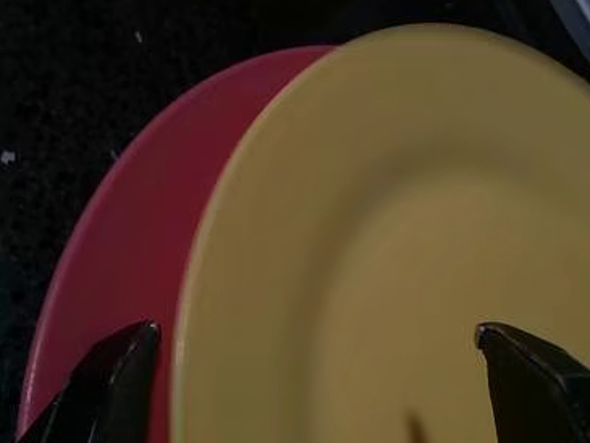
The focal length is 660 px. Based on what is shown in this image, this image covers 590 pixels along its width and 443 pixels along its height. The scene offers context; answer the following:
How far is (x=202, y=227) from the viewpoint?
0.11m

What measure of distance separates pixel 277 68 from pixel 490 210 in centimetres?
7.0

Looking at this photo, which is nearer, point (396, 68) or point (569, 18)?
point (396, 68)

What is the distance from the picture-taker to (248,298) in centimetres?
11.7

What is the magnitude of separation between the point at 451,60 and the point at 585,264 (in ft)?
0.24

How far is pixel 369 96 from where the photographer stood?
14.9cm

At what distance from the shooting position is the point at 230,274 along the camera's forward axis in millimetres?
115

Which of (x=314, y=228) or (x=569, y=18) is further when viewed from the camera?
(x=569, y=18)

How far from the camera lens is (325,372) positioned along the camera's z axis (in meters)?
0.13

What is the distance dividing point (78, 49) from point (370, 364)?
100mm

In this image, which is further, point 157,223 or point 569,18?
point 569,18

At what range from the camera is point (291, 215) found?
5.08 inches

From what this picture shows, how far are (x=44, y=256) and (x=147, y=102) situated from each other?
0.05 metres

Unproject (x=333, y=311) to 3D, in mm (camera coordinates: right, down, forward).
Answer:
(8, 19, 137)

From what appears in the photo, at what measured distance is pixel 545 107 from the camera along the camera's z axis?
18.6cm

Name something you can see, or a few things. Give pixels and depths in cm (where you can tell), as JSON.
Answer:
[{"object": "cream plate", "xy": [430, 359]}, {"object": "red plate", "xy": [115, 278], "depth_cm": 11.5}]

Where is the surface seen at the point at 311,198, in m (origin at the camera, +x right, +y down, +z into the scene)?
(0.003, -0.005, 0.134)

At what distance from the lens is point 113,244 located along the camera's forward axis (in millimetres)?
118
